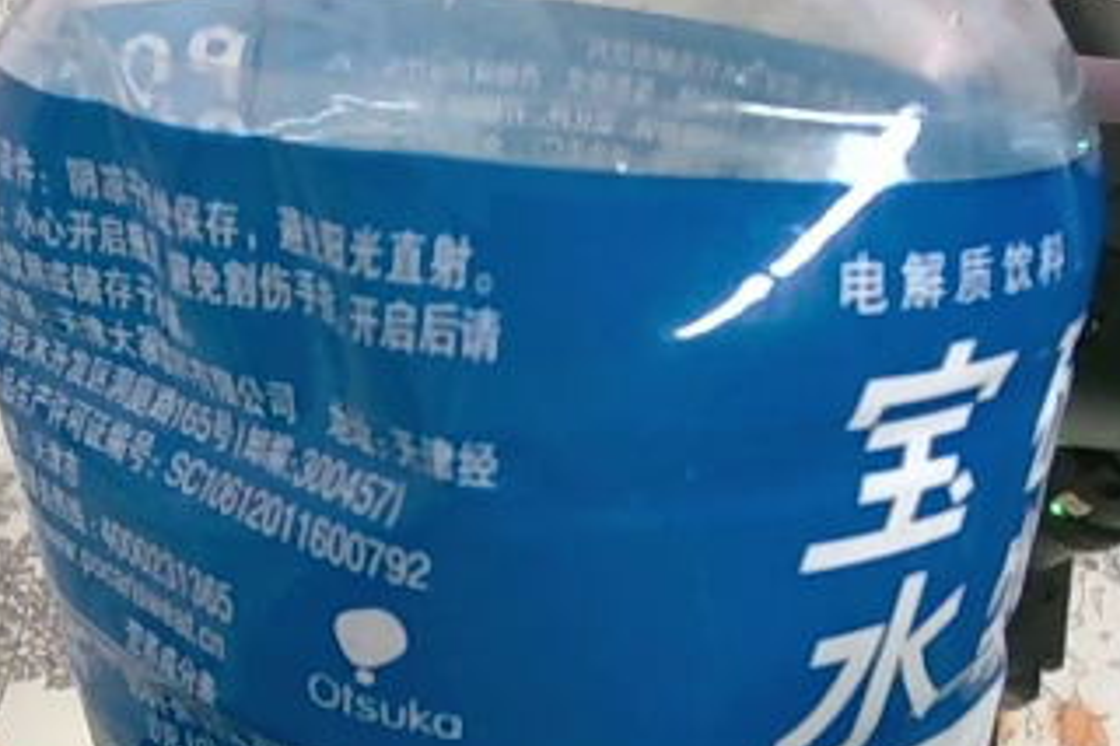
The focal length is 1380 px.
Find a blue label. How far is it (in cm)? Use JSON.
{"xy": [537, 537], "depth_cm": 6.0}
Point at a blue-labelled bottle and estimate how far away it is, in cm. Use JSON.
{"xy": [537, 183], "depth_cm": 5.5}
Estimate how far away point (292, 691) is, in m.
0.067
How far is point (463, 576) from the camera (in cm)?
6.1
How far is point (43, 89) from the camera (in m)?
0.065
